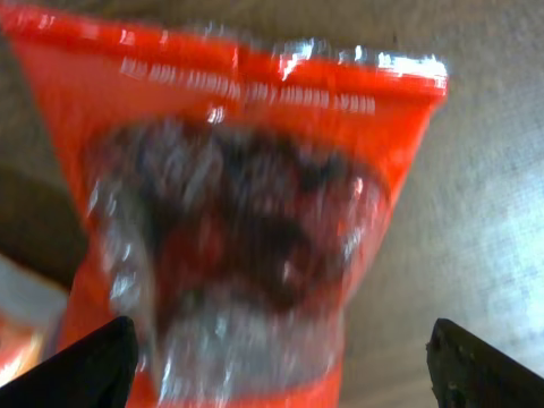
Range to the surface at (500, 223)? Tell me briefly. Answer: In camera coordinates, the surface at (500, 223) has a depth of 12.7 centimeters.
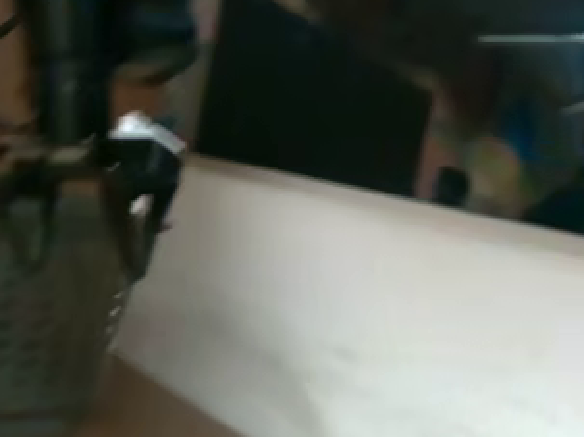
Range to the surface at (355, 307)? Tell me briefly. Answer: In camera coordinates, the surface at (355, 307) has a depth of 82.5 centimeters.
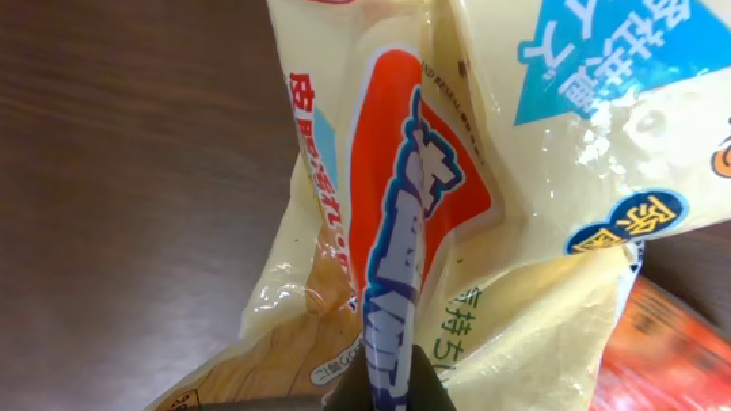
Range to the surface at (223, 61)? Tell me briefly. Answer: In camera coordinates, the surface at (223, 61) has a depth of 17.6 centimeters.
